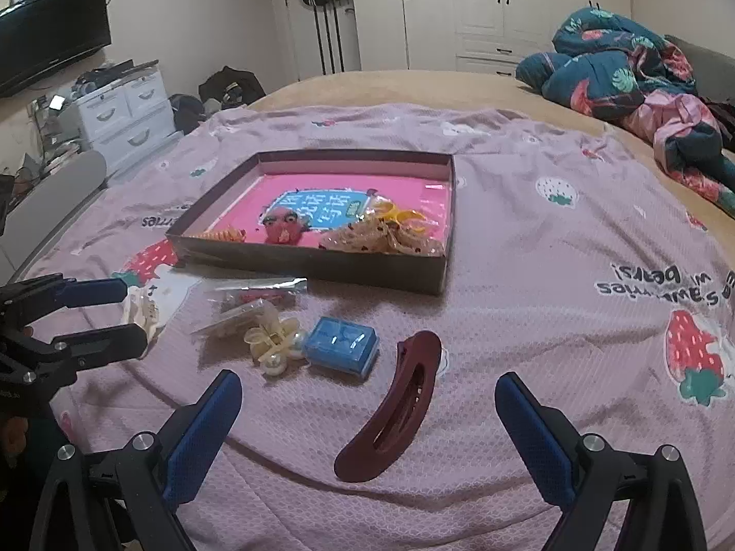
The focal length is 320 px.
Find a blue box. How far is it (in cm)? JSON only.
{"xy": [341, 343], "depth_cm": 20.6}
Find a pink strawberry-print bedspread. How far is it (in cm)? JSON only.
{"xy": [603, 269], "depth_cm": 25.8}
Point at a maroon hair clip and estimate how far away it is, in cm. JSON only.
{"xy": [397, 407], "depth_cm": 17.6}
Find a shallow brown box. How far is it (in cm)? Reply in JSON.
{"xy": [319, 262], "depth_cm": 26.9}
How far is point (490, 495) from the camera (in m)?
0.14
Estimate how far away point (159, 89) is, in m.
1.14
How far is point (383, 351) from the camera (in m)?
0.23
